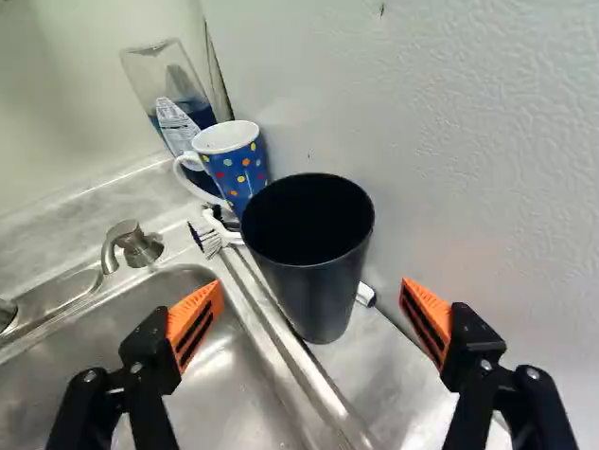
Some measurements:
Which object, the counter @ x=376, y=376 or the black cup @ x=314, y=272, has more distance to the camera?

Comparing the black cup @ x=314, y=272 and the counter @ x=376, y=376, the more distant object is the counter.

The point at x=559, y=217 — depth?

The z-distance from the camera to the point at x=559, y=217 is 3.5 inches.

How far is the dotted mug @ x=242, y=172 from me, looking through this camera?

Relative to the camera, the dotted mug @ x=242, y=172 sits at a depth of 12.0 inches.

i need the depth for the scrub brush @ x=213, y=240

In camera coordinates, the scrub brush @ x=213, y=240 has a depth of 12.9 inches.

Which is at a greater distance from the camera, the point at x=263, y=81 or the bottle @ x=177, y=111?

Of the pair the point at x=263, y=81 and the bottle @ x=177, y=111, the one farther out is the bottle @ x=177, y=111.

